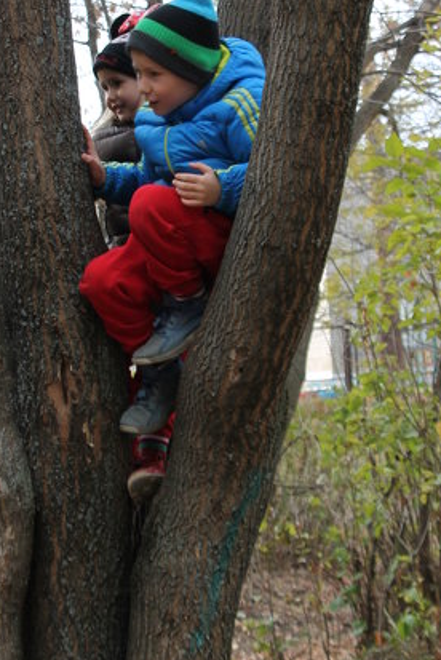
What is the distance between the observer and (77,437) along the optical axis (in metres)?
2.97

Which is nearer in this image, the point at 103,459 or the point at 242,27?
the point at 103,459

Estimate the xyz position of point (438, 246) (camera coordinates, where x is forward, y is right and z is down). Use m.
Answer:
(4.65, 0.97, -0.37)

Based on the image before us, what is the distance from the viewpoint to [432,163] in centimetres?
452

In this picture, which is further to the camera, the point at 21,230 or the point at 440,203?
the point at 440,203

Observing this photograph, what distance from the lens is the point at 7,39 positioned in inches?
116

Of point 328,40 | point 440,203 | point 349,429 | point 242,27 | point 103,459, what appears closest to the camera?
point 328,40

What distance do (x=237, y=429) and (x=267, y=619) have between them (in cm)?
542

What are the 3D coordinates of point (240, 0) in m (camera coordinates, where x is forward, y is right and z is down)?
(3.61, 0.07, -1.15)

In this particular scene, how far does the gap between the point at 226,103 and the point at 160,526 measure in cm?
121

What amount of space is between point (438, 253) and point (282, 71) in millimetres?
2260

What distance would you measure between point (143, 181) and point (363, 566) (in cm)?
313

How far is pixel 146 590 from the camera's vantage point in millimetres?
2963

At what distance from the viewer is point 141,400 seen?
119 inches

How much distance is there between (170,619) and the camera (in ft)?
9.60

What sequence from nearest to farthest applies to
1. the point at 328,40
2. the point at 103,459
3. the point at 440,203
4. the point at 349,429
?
the point at 328,40
the point at 103,459
the point at 440,203
the point at 349,429

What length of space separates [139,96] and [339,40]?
48.8 inches

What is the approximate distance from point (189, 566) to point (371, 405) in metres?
2.83

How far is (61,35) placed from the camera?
301cm

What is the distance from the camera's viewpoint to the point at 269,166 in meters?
2.63

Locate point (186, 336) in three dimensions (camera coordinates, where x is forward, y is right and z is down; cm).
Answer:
(300, -10, 2)

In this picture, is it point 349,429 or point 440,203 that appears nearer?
point 440,203

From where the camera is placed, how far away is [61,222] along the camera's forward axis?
2.97 meters
